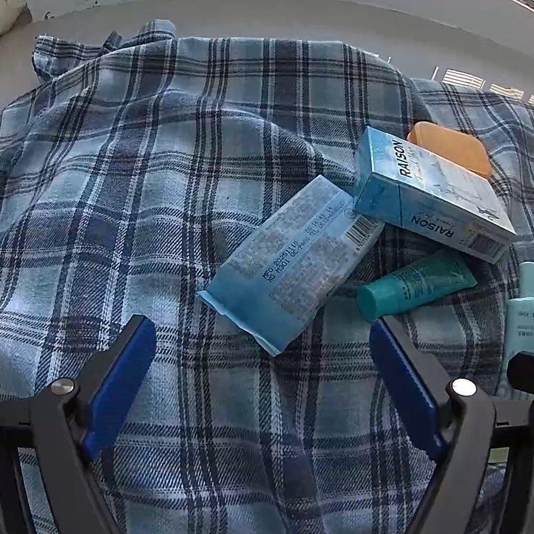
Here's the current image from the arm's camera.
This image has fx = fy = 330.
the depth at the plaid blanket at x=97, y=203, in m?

Roughly 0.157 meters.

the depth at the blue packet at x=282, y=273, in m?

Roughly 0.129 meters.

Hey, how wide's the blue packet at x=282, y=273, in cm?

Roughly 4.1 centimeters.

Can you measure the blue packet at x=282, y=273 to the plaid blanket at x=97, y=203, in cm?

Roughly 10.3 centimeters.

